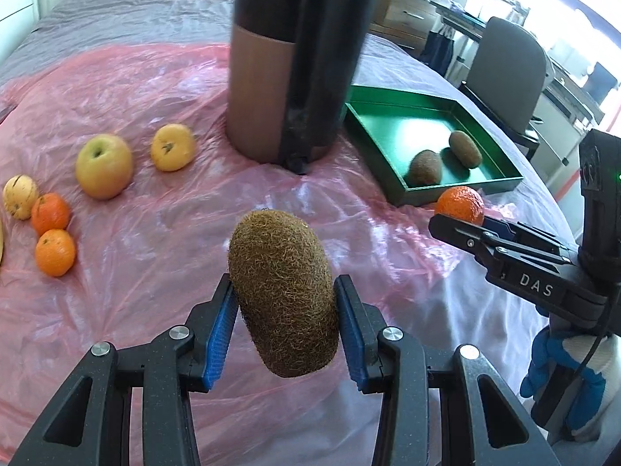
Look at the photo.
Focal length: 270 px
object width the kiwi near (278, 267) ... 4 centimeters.
farther one between the kiwi near (278, 267) and the pink plastic sheet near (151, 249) ... The pink plastic sheet.
distance from camera to the apple near (105, 161) ... 22 centimeters.
point-to-point distance the kiwi near (278, 267)–the apple near (105, 161) ... 23 centimeters.
